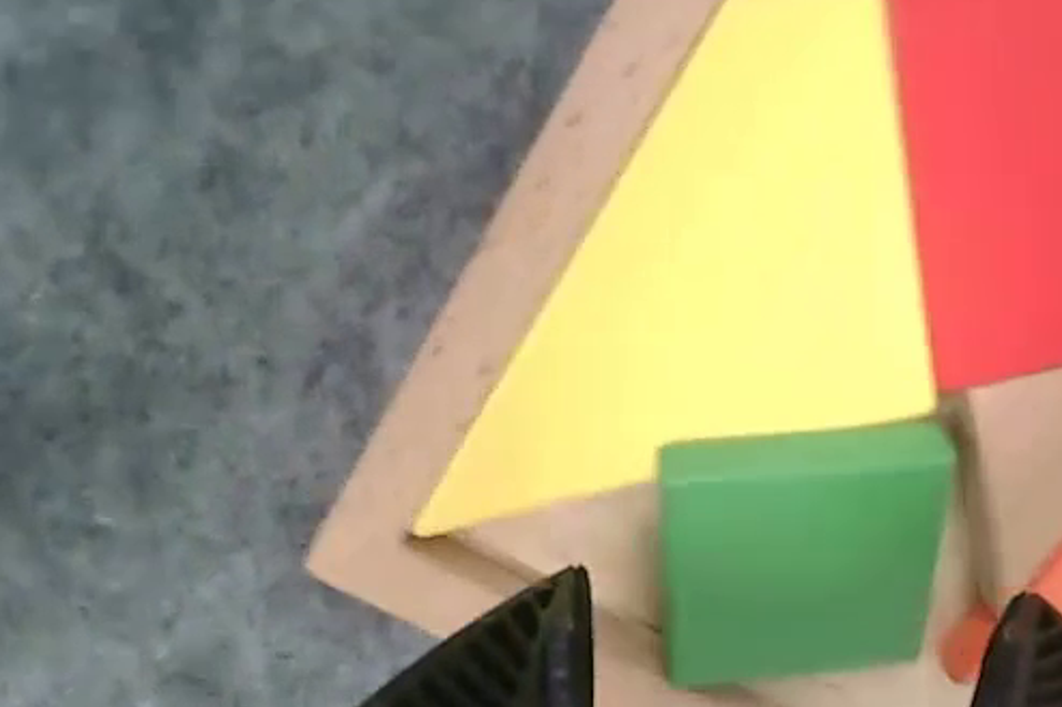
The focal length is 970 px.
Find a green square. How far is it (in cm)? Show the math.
Pixel: (807, 544)
Opposite edges: (661, 568), (941, 540)
Span in pixels = √((941 - 661)² + (568 - 540)²) = 281 px
Physical span ≈ 3.6 cm
Depth = focal length × physical span / span in pixels = 970 × 3.6 / 281 = 12.4 cm
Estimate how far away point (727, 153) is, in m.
0.109
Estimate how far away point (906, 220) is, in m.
0.113
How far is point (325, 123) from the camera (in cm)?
11.6
